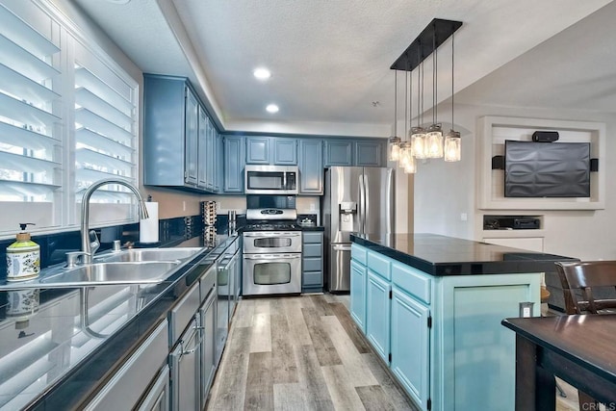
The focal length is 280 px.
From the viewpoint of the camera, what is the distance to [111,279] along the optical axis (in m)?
1.40

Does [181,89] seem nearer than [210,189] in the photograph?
Yes

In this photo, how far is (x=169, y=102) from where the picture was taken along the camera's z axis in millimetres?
2232

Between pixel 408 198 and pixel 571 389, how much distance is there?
3.11 meters

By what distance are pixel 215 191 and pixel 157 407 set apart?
9.65ft

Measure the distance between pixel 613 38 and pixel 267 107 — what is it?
326 cm

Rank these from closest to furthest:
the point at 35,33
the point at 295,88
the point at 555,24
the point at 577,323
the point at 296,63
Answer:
1. the point at 577,323
2. the point at 35,33
3. the point at 555,24
4. the point at 296,63
5. the point at 295,88

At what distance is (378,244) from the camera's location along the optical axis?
202 cm

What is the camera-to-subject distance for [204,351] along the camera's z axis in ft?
5.08

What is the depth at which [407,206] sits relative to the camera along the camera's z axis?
439 cm

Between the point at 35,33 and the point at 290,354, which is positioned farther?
the point at 290,354

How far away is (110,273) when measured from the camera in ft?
4.59

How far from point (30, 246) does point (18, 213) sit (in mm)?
185

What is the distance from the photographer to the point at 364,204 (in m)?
3.91

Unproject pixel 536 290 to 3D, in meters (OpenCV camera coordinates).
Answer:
(1.21, 0.45, 1.47)

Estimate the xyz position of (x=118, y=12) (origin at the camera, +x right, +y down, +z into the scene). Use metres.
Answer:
(-1.02, -1.04, 1.49)

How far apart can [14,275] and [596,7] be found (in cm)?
314

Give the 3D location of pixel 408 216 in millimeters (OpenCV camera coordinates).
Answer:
(1670, 176, 4605)

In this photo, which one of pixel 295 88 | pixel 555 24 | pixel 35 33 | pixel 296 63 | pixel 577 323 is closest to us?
pixel 577 323

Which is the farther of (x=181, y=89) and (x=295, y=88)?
(x=295, y=88)

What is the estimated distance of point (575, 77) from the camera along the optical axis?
9.82 ft

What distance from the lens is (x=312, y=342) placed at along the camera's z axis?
8.12ft

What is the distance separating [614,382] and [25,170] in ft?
6.48
